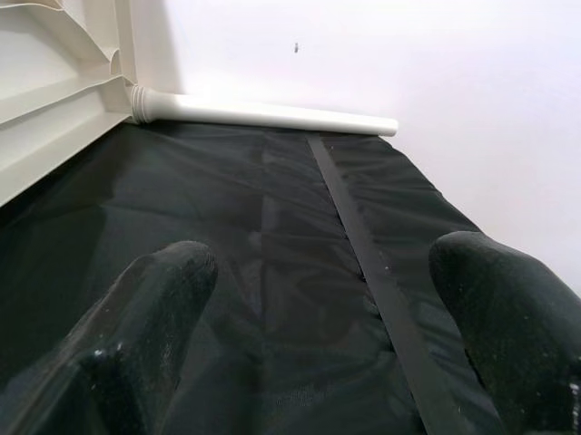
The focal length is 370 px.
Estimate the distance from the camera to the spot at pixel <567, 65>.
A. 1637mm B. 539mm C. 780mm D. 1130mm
B

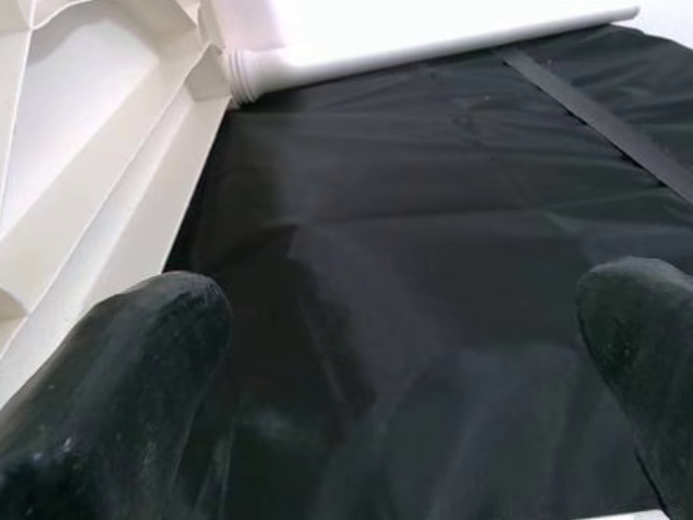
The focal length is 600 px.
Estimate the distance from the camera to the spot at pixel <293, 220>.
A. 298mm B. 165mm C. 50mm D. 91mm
A

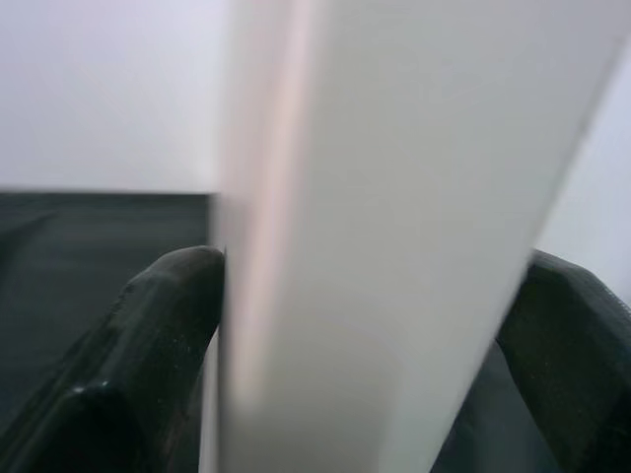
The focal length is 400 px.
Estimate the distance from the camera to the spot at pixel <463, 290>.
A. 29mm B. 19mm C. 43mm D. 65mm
D

